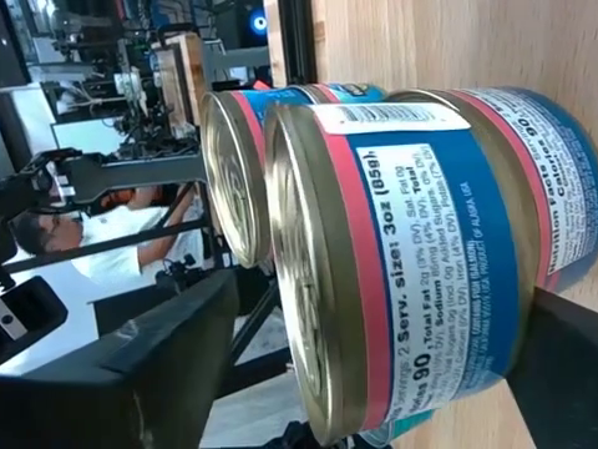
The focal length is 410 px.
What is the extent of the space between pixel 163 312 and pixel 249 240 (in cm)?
10.9

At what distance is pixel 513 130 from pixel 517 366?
60 mm

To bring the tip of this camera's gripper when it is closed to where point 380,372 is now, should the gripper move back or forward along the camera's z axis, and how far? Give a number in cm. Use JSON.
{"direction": "back", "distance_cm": 3.0}

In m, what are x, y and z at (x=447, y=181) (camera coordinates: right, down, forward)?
(0.031, -0.009, 0.081)

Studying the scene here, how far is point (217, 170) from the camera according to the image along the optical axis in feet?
0.70

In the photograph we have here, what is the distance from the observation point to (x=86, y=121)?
3.91 m

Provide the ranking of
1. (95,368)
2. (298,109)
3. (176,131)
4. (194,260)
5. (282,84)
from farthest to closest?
(194,260), (176,131), (282,84), (298,109), (95,368)

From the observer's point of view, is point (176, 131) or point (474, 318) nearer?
point (474, 318)

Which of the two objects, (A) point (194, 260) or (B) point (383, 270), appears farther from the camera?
(A) point (194, 260)

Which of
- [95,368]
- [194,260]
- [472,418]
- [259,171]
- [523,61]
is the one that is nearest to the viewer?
[95,368]

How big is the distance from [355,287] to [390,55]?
15.7 cm

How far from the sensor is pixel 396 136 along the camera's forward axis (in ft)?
0.28

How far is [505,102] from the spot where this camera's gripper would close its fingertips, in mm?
68

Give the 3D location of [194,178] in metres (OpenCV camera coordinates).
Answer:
(-0.151, -0.067, 0.608)

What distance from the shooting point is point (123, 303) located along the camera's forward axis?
12.158 feet

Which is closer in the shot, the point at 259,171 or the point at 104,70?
the point at 259,171

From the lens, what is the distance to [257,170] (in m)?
0.17

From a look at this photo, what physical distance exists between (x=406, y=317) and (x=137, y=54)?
2.78 metres

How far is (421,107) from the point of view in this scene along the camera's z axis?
0.318ft

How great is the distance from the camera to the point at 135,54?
97.62 inches

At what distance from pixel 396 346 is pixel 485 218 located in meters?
0.03

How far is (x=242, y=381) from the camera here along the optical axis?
700 mm

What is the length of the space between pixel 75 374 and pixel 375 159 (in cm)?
6.2

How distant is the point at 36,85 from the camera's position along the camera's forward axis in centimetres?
383.9

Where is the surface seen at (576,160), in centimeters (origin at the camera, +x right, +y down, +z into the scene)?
(7.8, -1.8, 10.8)

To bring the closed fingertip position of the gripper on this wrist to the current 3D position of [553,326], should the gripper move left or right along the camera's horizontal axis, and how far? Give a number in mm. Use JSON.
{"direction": "right", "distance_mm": 31}

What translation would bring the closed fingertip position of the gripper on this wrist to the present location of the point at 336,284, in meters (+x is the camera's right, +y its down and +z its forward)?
(-0.011, -0.007, -0.034)
